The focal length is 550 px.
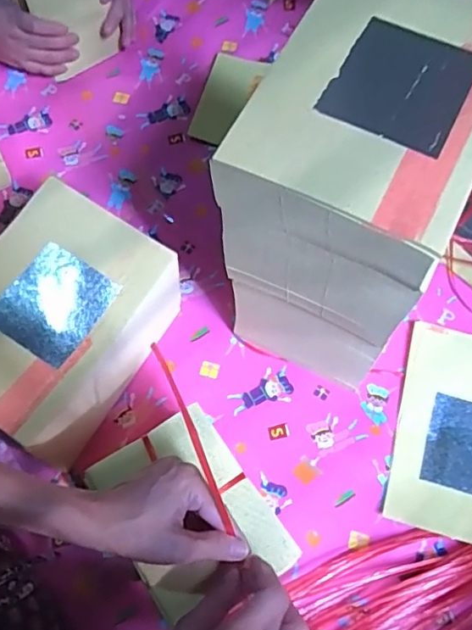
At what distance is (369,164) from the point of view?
0.363 meters

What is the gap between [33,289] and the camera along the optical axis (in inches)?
20.69

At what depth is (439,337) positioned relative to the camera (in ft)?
2.131

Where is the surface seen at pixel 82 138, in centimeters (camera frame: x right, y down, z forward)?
(-20.9, -23.8, 75.5)

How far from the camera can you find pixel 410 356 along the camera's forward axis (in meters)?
0.645

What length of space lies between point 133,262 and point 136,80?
1.235 feet

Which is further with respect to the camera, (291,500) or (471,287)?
(471,287)

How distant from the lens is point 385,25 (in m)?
0.411

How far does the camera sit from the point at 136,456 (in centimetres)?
47.7

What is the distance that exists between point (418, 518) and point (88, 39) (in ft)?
2.425

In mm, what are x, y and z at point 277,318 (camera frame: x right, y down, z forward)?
(42, 5, 558)

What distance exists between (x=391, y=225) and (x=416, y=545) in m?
0.379

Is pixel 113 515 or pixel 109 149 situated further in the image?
pixel 109 149

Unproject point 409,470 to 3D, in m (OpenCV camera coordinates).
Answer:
(0.192, 0.172, 0.595)

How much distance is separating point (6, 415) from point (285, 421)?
298 millimetres

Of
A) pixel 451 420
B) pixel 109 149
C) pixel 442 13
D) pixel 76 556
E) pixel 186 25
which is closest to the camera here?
pixel 442 13

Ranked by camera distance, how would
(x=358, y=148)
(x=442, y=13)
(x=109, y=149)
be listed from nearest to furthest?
(x=358, y=148) < (x=442, y=13) < (x=109, y=149)

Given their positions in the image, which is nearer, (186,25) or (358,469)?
(358,469)

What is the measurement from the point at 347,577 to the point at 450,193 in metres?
0.399

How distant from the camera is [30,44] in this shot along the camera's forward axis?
72.4cm

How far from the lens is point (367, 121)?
0.380 metres

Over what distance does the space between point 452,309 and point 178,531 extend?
0.453 m

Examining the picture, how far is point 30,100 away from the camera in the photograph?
783 mm
